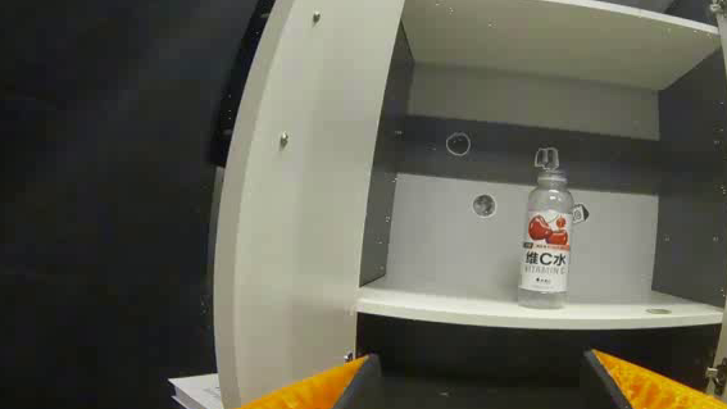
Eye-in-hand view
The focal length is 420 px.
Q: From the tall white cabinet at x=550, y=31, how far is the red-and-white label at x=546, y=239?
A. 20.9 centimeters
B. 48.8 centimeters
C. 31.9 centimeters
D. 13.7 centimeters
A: C. 31.9 centimeters
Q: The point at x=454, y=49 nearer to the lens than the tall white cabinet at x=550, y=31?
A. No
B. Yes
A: A. No
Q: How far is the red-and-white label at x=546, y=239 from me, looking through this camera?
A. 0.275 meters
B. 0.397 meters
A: B. 0.397 meters
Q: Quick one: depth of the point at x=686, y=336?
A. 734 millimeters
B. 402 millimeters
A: B. 402 millimeters
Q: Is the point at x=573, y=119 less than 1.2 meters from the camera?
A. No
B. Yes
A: B. Yes
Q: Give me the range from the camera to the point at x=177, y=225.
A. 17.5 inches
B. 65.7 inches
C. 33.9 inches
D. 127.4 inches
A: C. 33.9 inches
